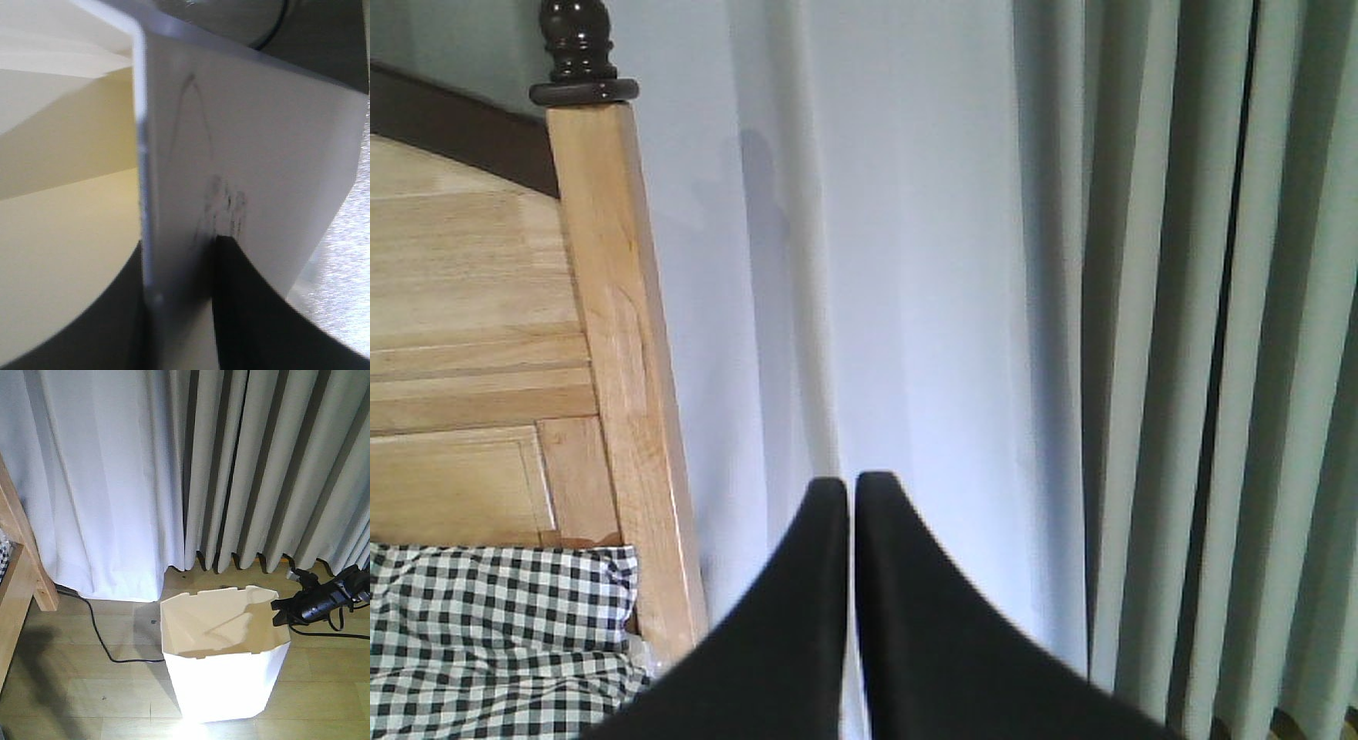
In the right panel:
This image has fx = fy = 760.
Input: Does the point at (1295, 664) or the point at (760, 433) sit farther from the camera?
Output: The point at (1295, 664)
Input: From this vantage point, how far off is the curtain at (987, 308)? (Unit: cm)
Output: 85.3 cm
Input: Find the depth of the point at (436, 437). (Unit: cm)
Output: 77.1 cm
